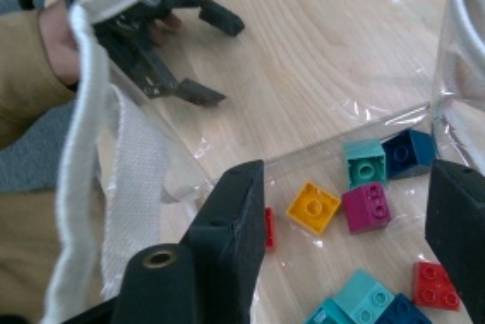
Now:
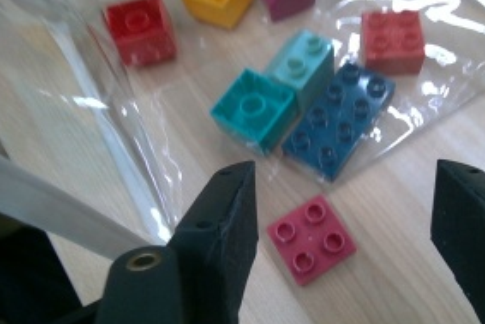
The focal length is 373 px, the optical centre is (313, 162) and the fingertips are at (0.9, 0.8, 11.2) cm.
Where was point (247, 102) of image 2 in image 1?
out of view
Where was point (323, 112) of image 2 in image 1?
out of view
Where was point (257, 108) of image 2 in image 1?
out of view
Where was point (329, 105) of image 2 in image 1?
out of view
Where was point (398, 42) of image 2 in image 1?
[441, 298]
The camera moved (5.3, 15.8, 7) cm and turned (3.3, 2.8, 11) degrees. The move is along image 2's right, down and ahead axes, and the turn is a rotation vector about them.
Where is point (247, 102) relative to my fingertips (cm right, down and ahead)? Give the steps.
Match in image 1: out of view, so can't triangulate
Depth by eye ~ 19.0 cm
Right of the camera = (x - centre x) * depth / focal length = (247 - 313) * 19.0 / 373 = -3.4 cm
Down from the camera = (y - centre y) * depth / focal length = (102 - 162) * 19.0 / 373 = -3.1 cm
Offset = (right, down, depth) - fingertips = (-3.4, -3.1, 19.0) - (0.9, 0.8, 11.2) = (-4.3, -3.9, 7.8) cm
Between the fingers? no
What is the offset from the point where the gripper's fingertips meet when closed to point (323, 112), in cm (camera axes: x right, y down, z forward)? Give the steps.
Match in image 1: out of view, so can't triangulate
Depth by eye ~ 19.2 cm
Right of the camera = (x - centre x) * depth / focal length = (323 - 313) * 19.2 / 373 = 0.5 cm
Down from the camera = (y - centre y) * depth / focal length = (112 - 162) * 19.2 / 373 = -2.6 cm
Offset = (right, down, depth) - fingertips = (0.5, -2.6, 19.2) - (0.9, 0.8, 11.2) = (-0.4, -3.4, 8.0) cm
Between the fingers? no
